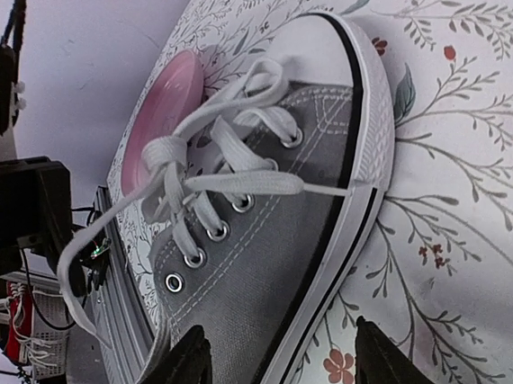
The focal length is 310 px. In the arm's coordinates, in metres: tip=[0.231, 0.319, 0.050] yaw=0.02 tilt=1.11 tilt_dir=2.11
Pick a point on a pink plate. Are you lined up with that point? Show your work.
Pink plate: at (175, 93)
Where the gripper would land if lowered straight down: (354, 330)
Error right in the image ≈ -0.219 m
Error up in the image ≈ 0.277 m
Image right, in the arm's axes = (cos(yaw), sin(yaw)) = (cos(0.02), sin(0.02)) = (1.000, 0.020)
Image up, in the arm's axes = (-sin(yaw), cos(yaw)) = (-0.020, 1.000)
Move = error right × image right + error up × image up = -0.219 × (1.000, 0.020) + 0.277 × (-0.020, 1.000) = (-0.225, 0.273) m
Target = tip + move = (0.231, 0.319) + (-0.225, 0.273) = (0.006, 0.592) m
Distance to move = √((-0.225)² + 0.273²) = 0.354 m
Lined up (within 0.02 m)? 0.354 ≥ 0.02, so no
